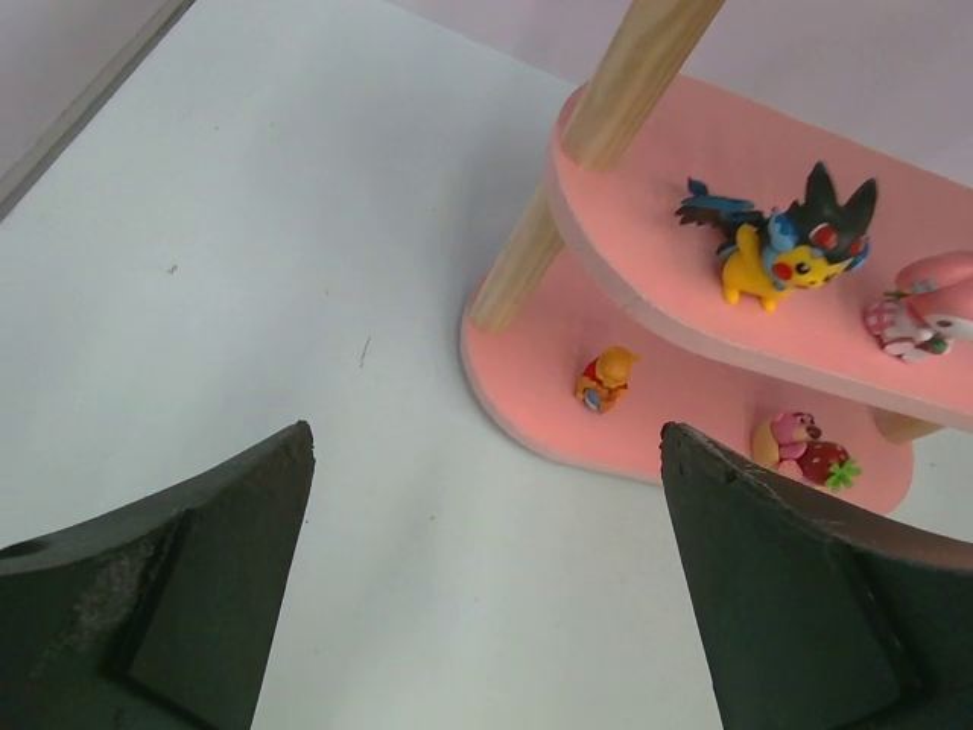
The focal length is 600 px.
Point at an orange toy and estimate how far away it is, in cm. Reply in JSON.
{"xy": [602, 380], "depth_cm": 38.9}
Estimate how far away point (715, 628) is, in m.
0.114
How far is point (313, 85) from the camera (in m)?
0.503
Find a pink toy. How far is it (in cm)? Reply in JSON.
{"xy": [917, 323], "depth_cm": 26.5}
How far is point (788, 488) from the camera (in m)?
0.100
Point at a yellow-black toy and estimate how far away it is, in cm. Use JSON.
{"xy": [776, 254], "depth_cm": 23.2}
